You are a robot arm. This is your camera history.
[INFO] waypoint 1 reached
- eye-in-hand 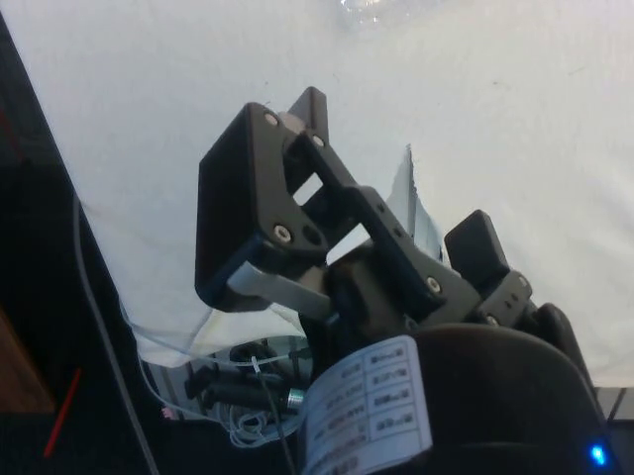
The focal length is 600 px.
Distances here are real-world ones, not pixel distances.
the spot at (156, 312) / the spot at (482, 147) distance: 47 centimeters
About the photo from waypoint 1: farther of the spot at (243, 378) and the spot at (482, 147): The spot at (243, 378)
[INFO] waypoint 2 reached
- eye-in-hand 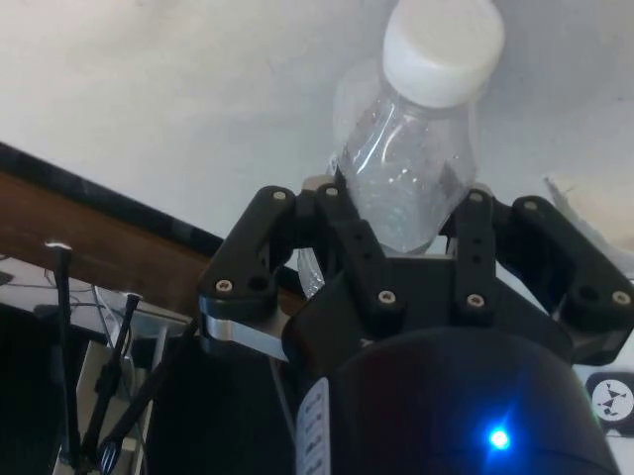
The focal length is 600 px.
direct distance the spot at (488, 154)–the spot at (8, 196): 64 centimeters
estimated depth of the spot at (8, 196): 80 centimeters
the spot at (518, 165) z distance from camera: 44 centimeters
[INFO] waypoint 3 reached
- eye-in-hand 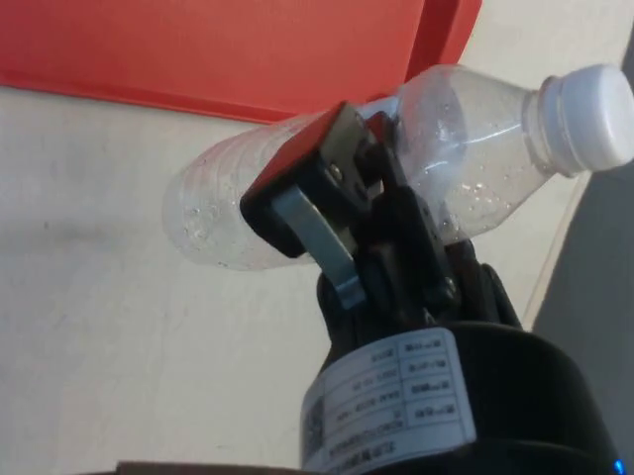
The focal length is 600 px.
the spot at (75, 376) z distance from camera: 50 centimeters
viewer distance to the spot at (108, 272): 48 centimeters
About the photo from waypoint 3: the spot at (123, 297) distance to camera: 49 centimeters
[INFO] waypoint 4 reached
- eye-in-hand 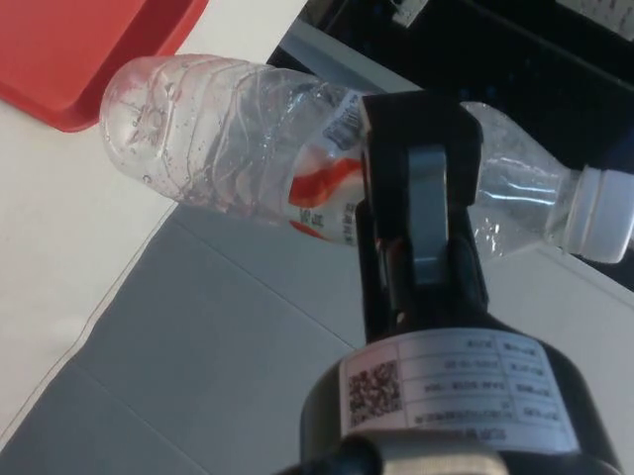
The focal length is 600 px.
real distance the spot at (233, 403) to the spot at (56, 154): 92 centimeters
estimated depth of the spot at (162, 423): 137 centimeters
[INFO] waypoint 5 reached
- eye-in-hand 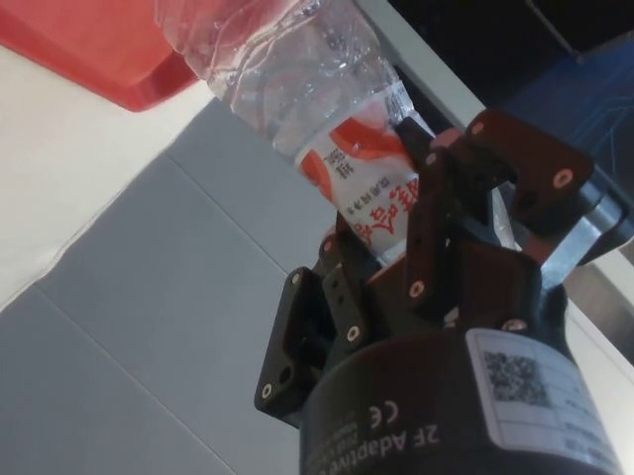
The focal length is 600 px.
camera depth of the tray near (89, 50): 33 centimeters
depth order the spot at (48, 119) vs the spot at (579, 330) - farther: The spot at (579, 330)
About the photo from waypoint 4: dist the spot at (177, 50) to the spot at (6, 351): 36 centimeters
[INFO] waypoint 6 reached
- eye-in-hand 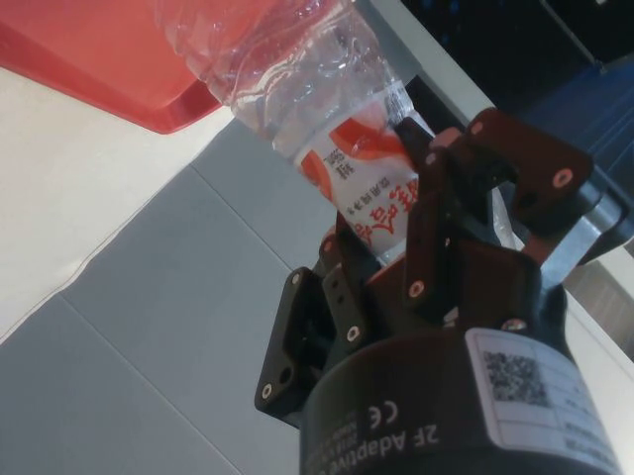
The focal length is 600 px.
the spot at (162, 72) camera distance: 38 centimeters
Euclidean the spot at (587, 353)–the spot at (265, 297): 67 centimeters
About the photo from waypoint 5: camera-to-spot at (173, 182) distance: 131 centimeters
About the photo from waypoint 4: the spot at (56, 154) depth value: 52 centimeters
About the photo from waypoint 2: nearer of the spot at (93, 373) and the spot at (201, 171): The spot at (201, 171)
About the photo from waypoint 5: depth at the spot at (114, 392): 135 centimeters
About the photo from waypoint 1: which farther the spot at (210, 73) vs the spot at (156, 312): The spot at (156, 312)
